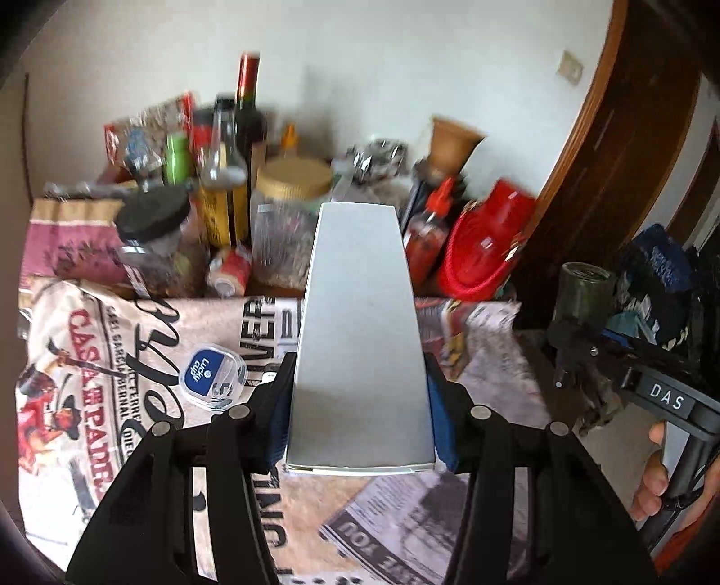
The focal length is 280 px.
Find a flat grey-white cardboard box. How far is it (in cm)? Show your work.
Pixel: (360, 333)
Edges: (300, 336), (420, 342)
Span in the image = √((420 - 300)² + (342 - 336)²) = 120 px
Real span ≈ 4.8 cm
Distance = focal length · real span / span in the image = 280 · 4.8 / 120 = 11.2 cm
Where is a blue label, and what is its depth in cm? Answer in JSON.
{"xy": [211, 375], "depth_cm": 25.4}
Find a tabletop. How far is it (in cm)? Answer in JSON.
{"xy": [314, 508], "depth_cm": 19.1}
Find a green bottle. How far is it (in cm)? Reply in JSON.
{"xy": [178, 159], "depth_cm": 32.6}
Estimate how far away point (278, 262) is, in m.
0.33
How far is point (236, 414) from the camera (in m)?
0.07
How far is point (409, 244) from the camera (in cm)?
37.5
